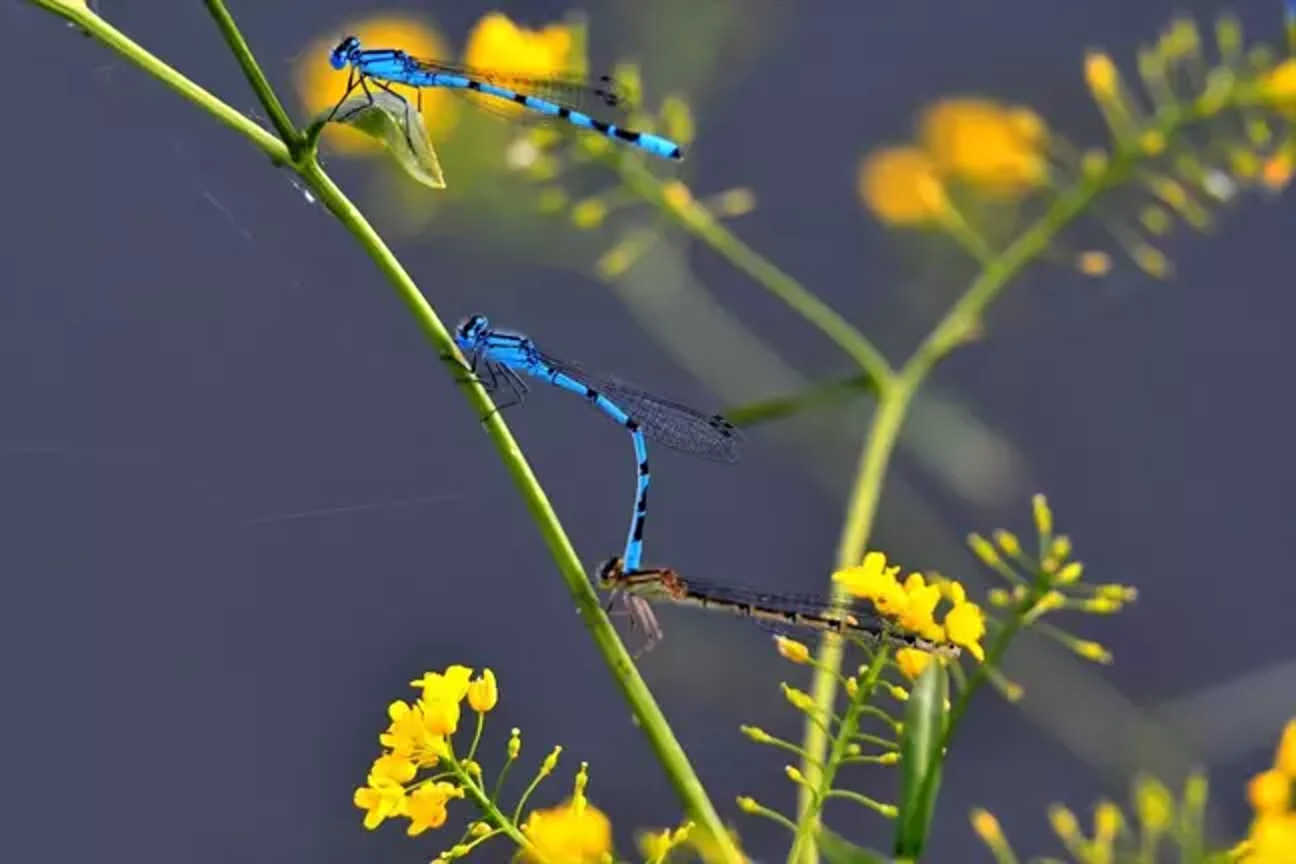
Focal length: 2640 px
Input: Estimate, in the real 3D scene, the distance from the green leaf at <921, 759> to the plant stem at <543, 523>.
(a) 0.066 metres
(b) 0.037 metres
Output: b
Input: Would you mind estimating how wide the flower cluster at <873, 681> is, in metres?
Output: 0.016 metres
Input: How far back from the lens is the plant stem at <543, 523>?
(a) 0.069 metres
(b) 0.220 metres
(c) 0.039 metres
(d) 0.123 metres
Output: b
